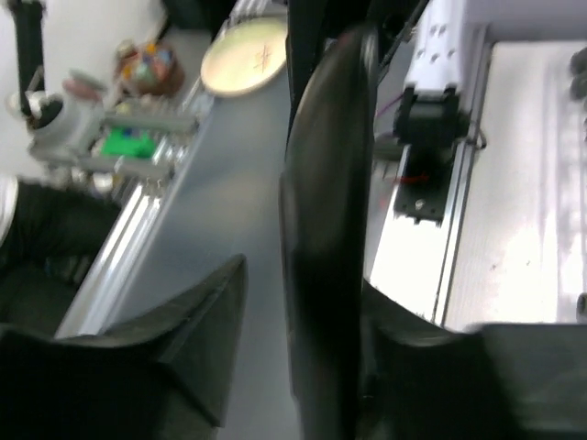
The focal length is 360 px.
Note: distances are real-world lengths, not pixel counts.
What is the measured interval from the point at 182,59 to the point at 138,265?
2.006m

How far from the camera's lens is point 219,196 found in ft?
2.126

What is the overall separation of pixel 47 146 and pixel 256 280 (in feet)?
1.963

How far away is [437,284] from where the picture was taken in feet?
1.554

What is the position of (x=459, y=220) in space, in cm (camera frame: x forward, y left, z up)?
(50.1, -22.1, -0.3)

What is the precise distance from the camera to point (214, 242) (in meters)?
0.608

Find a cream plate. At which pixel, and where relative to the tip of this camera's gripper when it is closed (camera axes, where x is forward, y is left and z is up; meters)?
(243,57), offset (0.640, 0.120, 0.373)

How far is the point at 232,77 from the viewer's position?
0.769 m

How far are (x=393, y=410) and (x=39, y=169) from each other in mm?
2196

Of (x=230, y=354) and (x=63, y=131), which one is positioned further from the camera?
(x=63, y=131)

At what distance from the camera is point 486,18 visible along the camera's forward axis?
63.1 cm

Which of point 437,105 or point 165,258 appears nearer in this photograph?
point 437,105

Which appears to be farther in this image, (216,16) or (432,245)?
(216,16)

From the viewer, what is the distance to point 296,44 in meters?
0.158

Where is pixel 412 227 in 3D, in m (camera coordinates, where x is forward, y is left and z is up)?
(0.518, -0.161, -0.014)

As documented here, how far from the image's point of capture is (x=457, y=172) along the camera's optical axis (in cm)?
53.0

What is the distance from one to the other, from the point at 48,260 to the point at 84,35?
1.518 meters

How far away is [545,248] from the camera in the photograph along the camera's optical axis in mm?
455
